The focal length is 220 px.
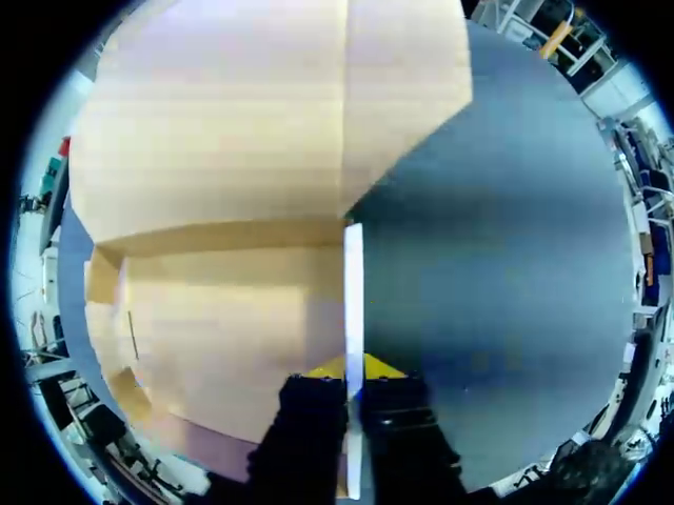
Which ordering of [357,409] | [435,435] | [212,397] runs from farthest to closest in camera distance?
[212,397] → [357,409] → [435,435]

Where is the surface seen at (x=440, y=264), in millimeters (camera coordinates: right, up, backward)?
(54, 3, -128)

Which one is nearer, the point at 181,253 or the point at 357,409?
the point at 357,409

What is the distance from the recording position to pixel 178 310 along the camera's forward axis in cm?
12.5

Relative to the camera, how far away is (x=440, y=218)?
5.09 inches

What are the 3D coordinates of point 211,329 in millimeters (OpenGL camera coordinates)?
(-96, -41, -124)

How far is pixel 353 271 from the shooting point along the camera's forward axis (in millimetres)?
91

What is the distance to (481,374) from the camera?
12.3cm

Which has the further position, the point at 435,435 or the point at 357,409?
the point at 357,409

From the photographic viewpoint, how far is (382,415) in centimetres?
6.0

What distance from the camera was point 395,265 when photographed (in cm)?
12.8

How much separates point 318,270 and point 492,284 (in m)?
0.113

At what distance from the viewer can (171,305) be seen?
12.5 centimetres

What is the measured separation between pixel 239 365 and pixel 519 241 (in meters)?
0.216

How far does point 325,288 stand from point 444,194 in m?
0.097

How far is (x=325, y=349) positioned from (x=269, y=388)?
0.163ft

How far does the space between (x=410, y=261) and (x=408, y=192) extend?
0.044 metres

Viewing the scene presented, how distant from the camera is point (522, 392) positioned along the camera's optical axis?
0.122 meters

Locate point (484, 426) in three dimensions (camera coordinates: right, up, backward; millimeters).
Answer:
(108, -127, -121)

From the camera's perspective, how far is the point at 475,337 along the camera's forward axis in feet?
0.410

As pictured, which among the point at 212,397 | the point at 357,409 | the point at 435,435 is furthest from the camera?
the point at 212,397
